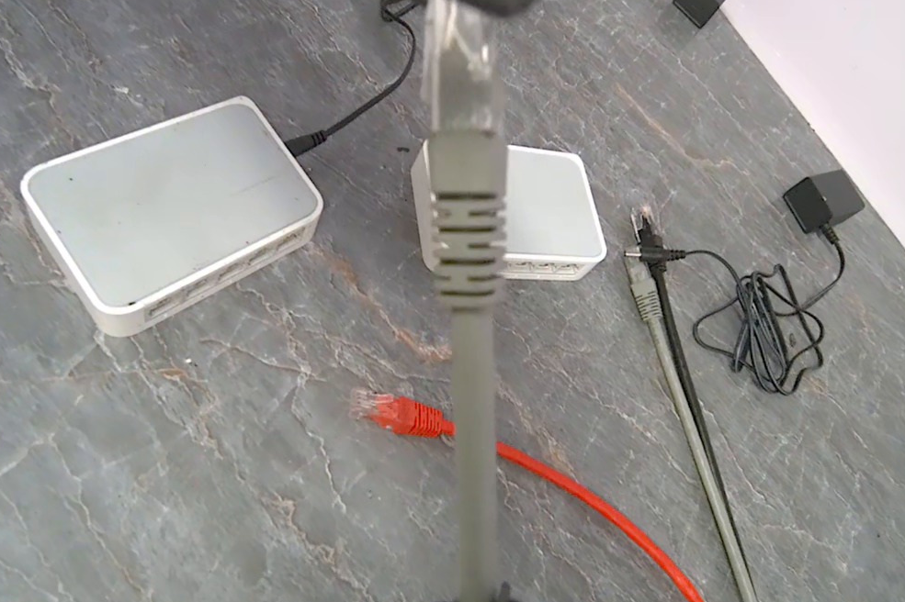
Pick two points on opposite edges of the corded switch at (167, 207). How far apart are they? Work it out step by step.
Real size ≈ 10.5 cm
Opposite edges: (58, 265), (285, 146)
Size in the image = √((285 − 58)² + (265 − 146)²) = 256 px
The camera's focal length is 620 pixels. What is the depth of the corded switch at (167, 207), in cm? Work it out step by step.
Depth = focal length × real size ÷ size in the image = 620 × 10.5 ÷ 256 = 25.4 cm
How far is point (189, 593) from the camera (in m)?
0.225
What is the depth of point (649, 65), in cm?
49.0
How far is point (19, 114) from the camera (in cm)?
27.5
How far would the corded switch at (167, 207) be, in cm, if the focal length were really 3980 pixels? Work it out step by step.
Depth = focal length × real size ÷ size in the image = 3980 × 10.5 ÷ 256 = 163.2 cm
